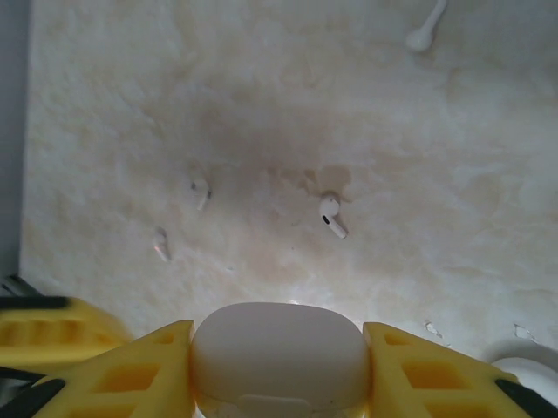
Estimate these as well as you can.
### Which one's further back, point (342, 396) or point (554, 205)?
point (554, 205)

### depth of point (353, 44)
0.251m

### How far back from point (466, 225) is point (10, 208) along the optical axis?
0.379m

